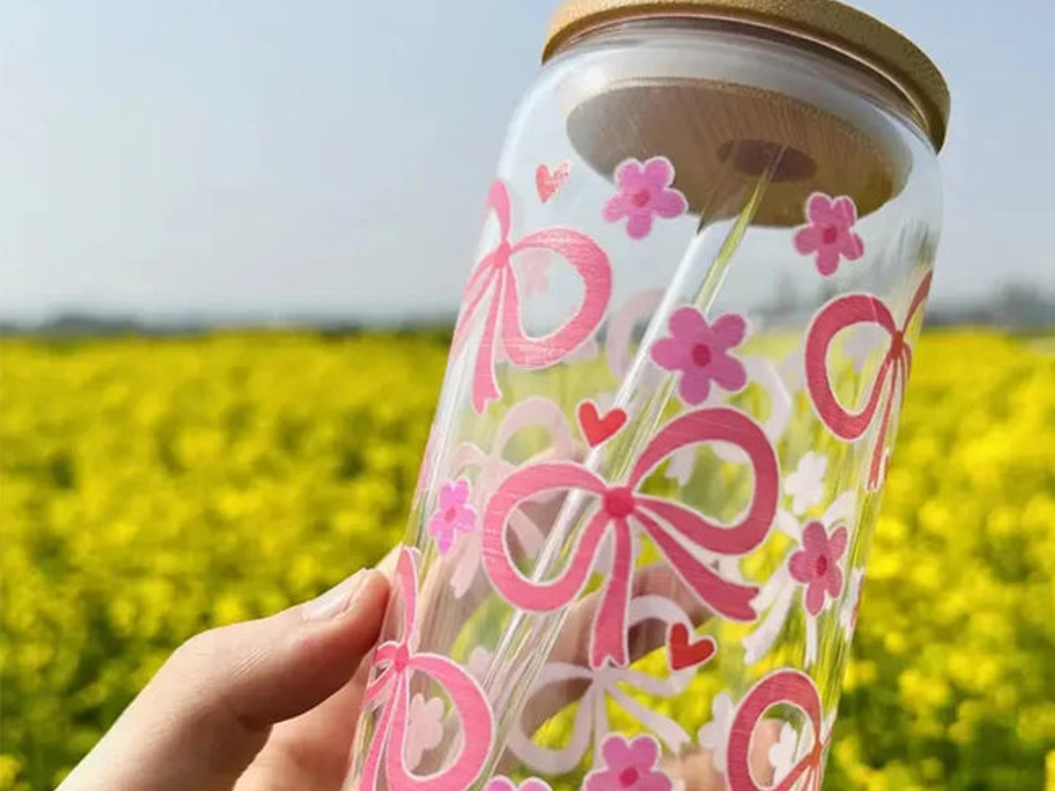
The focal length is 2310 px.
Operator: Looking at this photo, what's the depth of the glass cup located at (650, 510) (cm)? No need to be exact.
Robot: ~35 cm
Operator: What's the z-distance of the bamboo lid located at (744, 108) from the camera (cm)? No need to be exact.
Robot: ~35 cm
